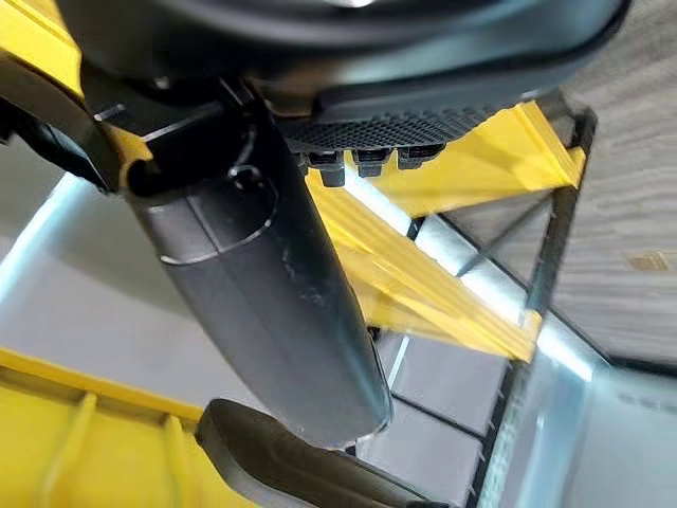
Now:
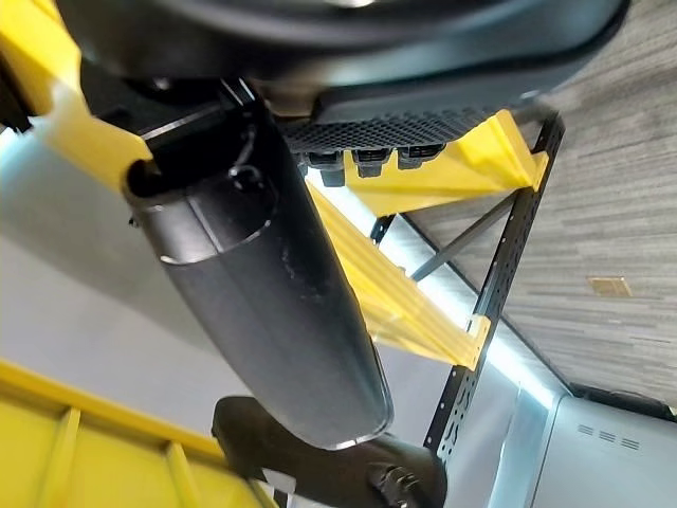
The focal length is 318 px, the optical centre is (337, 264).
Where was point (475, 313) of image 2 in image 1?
[526, 309]
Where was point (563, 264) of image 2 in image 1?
[599, 244]
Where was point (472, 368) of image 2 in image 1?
[528, 361]
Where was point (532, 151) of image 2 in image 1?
[567, 147]
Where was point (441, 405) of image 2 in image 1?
[501, 395]
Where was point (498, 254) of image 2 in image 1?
[544, 252]
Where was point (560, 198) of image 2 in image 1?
[595, 184]
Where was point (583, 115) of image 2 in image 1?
[616, 108]
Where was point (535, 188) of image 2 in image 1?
[575, 186]
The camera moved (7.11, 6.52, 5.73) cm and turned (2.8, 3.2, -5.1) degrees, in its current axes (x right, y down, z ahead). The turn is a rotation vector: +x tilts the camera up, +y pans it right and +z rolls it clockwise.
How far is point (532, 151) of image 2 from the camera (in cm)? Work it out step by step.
Match in image 1: (567, 147)
Lens distortion: small
With the camera's turn undone = (567, 147) rotated by (-2.8, -3.2, 5.1) degrees = (546, 187)
Parallax in y = 187 − 151 = 36 px
Pixels from centre = 187 − 264 = -77 px
Depth = (focal length × move down − pixels from centre × move ahead) ÷ parallax = (318 × 6.52 − (-77) × 5.73) ÷ 36 = (2073.36 − (-441.21)) ÷ 36 = 2514.57 ÷ 36 = 69.8 cm
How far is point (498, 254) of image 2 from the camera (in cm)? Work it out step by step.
Match in image 1: (544, 252)
Lens distortion: small
With the camera's turn undone = (544, 252) rotated by (-2.8, -3.2, 5.1) degrees = (519, 285)
Parallax in y = 285 − 254 = 31 px
Pixels from centre = 285 − 264 = 21 px
Depth = (focal length × move down − pixels from centre × move ahead) ÷ parallax = (318 × 6.52 − 21 × 5.73) ÷ 31 = (2073.36 − 120.33) ÷ 31 = 1953.03 ÷ 31 = 63.0 cm
